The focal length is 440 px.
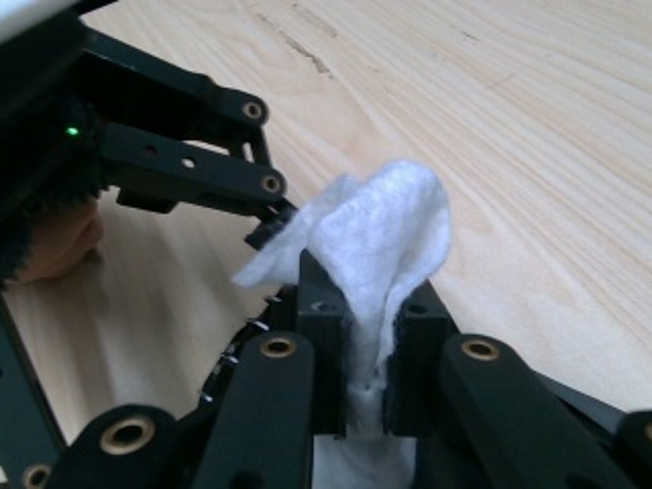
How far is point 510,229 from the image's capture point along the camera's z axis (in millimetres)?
174

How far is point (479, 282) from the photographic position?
0.163m

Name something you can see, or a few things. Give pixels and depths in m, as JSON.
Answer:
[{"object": "white wipe", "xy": [375, 245], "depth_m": 0.087}]

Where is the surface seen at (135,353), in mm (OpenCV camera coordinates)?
(-71, 41, 163)

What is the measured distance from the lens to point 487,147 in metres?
0.202

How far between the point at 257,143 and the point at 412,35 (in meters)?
0.173

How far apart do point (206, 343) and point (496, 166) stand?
141mm

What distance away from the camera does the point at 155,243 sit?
7.60 inches

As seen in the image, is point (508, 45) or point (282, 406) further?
point (508, 45)

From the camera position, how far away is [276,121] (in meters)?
0.232

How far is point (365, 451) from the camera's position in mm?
87

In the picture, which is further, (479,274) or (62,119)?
(479,274)

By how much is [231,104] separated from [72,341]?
4.45 inches

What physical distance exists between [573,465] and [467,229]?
13.6 centimetres

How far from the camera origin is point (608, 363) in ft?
0.462

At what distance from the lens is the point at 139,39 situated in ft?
1.008

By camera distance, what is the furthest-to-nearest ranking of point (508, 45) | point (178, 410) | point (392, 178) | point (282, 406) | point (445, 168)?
1. point (508, 45)
2. point (445, 168)
3. point (178, 410)
4. point (392, 178)
5. point (282, 406)

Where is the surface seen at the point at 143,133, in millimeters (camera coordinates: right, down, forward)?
(-47, -29, 112)
